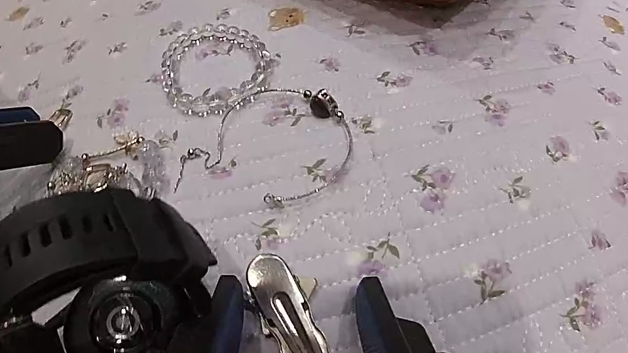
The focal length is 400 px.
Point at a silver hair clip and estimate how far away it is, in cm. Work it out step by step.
Position in the image: (286, 317)
Opposite edges: (280, 350), (320, 330)
Size in the image = sqrt((320 - 280)^2 + (350 - 330)^2) = 45 px
True size ≈ 1.3 cm
Depth = focal length * true size / size in the image = 400 * 1.3 / 45 = 11.6 cm
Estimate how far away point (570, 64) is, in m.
0.175
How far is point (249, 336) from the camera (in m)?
0.117
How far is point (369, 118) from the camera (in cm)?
16.3
